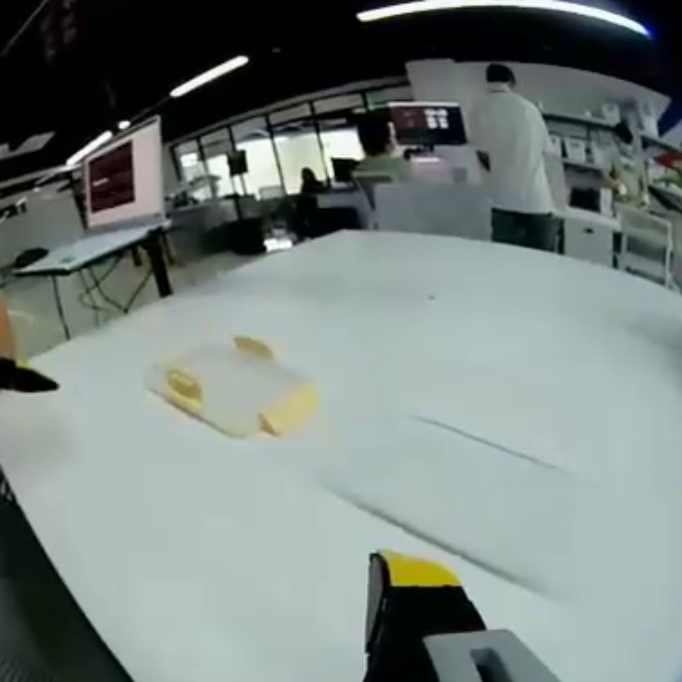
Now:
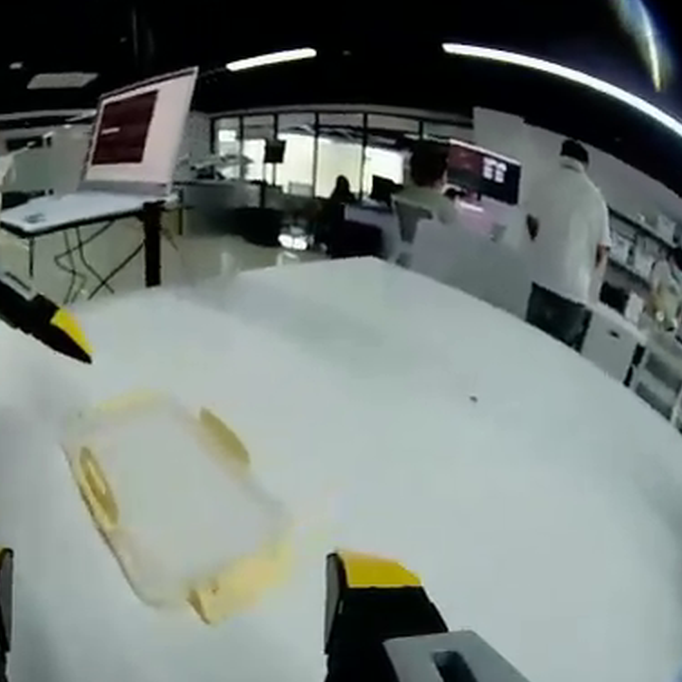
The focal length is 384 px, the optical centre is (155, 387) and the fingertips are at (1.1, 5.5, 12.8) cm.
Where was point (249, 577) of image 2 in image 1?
[295, 408]
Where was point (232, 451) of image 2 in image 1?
[261, 352]
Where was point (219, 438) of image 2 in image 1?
[251, 350]
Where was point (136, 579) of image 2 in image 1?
[223, 427]
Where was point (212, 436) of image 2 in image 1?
[246, 352]
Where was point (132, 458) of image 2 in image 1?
[202, 368]
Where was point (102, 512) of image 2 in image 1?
[190, 401]
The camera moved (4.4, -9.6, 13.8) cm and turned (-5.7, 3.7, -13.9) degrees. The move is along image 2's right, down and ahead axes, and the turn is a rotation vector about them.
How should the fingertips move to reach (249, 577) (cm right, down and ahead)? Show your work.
Same point in image 1: (295, 408)
Lens distortion: too large to triangulate
Estimated depth ≈ 19.6 cm
Right of the camera ≈ 5.4 cm
Down from the camera ≈ 10.9 cm
Offset = (right, down, depth) - fingertips = (5.4, 10.9, 19.6) - (1.1, 5.5, 12.8) = (4.3, 5.4, 6.8) cm
Between the fingers? no
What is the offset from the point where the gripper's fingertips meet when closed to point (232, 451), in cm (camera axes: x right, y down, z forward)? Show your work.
Same point in image 1: (261, 352)
Lens distortion: small
With the camera's turn undone = (261, 352) rotated by (5.7, -3.7, 13.9) degrees = (246, 338)
Disparity in y = 338 - 451 = -113 px
Pixels from centre = 338 - 387 = -49 px
Depth = (focal length · move down - pixels from centre · move ahead) / disparity = (384 · (-9.6) - (-49) · 13.8) / (-113) = (-3686.4 - (-676.2)) / (-113) = -3010.2 / (-113) = 26.6 cm
Right of the camera ≈ 5.5 cm
Down from the camera ≈ 4.5 cm
Offset = (right, down, depth) - fingertips = (5.5, 4.5, 26.6) - (1.1, 5.5, 12.8) = (4.4, -1.0, 13.8) cm
Between the fingers? no
